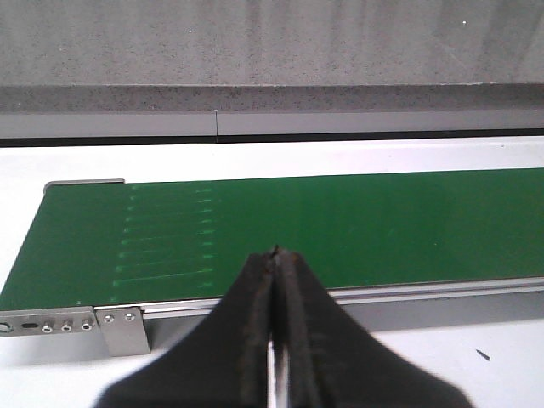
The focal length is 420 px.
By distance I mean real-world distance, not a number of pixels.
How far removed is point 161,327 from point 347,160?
1.127 feet

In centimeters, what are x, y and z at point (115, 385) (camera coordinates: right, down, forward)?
(-2.3, 2.9, 6.2)

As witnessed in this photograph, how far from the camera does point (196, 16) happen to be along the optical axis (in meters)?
0.739

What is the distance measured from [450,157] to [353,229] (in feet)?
0.977

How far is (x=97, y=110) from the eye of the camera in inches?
22.09

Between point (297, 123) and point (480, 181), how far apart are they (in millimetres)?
262

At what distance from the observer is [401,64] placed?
2.071 ft

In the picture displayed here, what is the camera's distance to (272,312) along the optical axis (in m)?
0.102

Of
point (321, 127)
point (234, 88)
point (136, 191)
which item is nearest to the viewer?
point (136, 191)

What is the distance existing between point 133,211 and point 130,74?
0.241 m

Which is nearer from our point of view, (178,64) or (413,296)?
(413,296)

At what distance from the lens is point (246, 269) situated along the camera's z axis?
0.336 ft

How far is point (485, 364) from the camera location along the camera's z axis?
376 millimetres

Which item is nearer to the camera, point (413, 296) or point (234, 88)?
point (413, 296)

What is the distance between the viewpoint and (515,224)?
0.415m

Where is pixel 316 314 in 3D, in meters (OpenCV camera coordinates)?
(0.008, 0.025, 0.079)

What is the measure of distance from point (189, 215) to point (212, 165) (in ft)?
0.592

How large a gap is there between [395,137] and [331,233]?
1.036 feet

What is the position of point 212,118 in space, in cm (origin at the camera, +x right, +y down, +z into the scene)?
(-8.7, -9.5, 59.6)

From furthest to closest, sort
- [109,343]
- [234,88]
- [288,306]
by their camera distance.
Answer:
[234,88], [109,343], [288,306]

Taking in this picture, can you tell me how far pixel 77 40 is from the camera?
2.079 feet

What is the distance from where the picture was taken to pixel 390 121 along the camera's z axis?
634 mm
